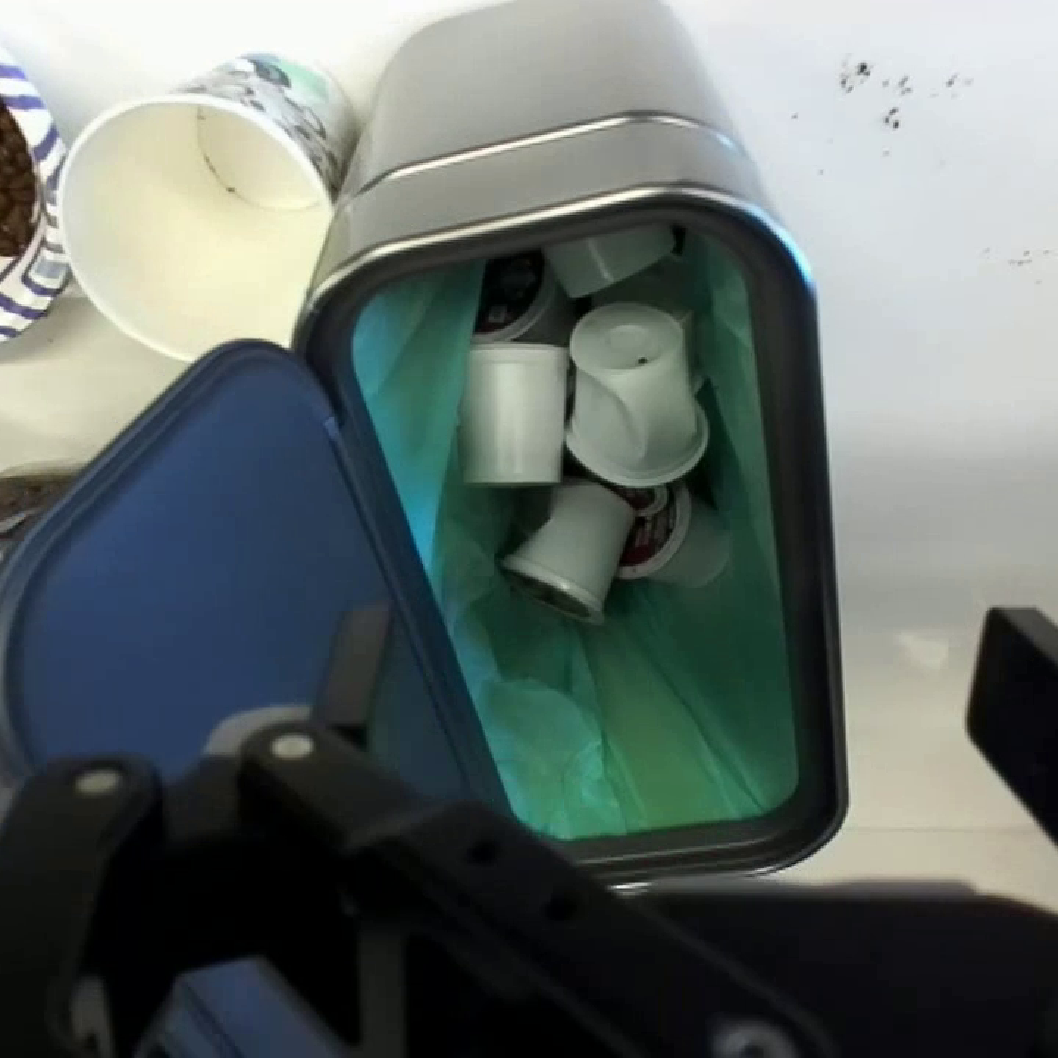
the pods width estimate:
0.040 meters
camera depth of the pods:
0.343 meters
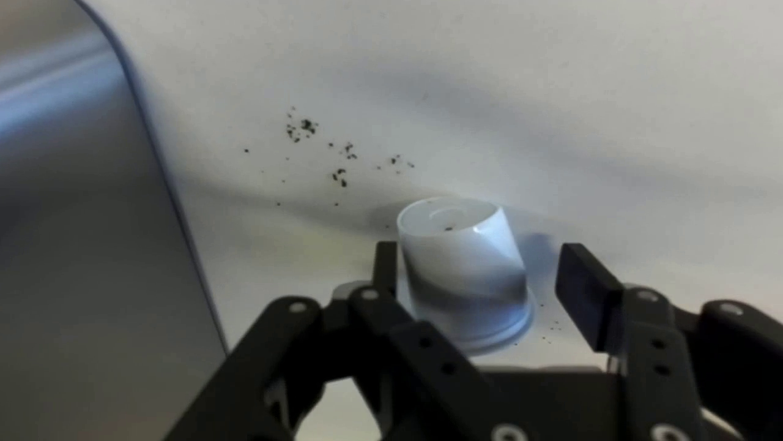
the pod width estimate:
0.042 meters
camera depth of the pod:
0.150 meters
